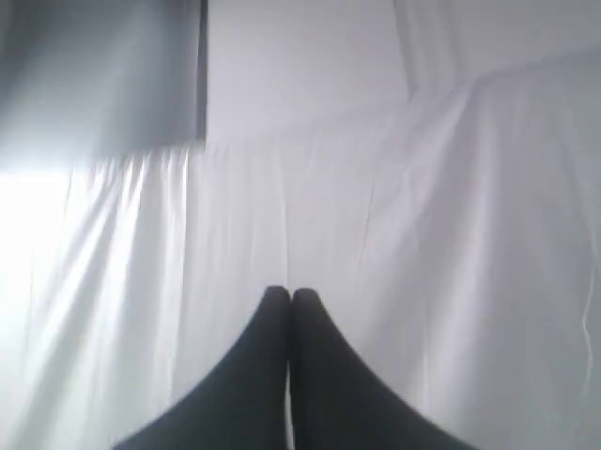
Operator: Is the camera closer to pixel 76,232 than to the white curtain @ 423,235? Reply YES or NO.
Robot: NO.
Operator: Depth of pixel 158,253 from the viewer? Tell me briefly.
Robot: 76.9 cm or so.
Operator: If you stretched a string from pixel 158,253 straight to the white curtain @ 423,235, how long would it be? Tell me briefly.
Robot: My estimate is 43.8 cm.
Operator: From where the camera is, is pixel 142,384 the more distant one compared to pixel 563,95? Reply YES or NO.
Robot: YES.
